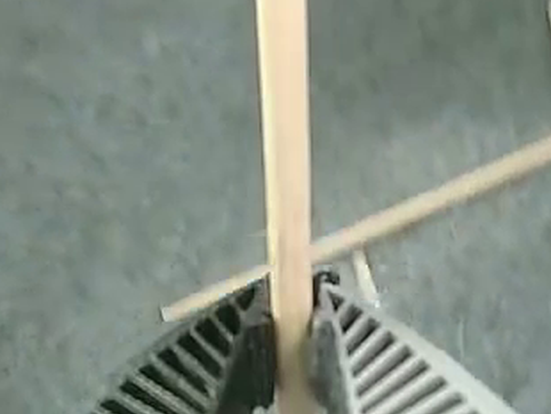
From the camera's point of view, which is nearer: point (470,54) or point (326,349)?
point (326,349)
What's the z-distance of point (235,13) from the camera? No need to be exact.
about 455mm
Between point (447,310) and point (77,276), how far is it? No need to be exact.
about 197mm
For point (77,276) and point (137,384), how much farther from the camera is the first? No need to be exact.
about 329mm
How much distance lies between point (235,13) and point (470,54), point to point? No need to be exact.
about 136mm
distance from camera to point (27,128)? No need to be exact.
about 465mm
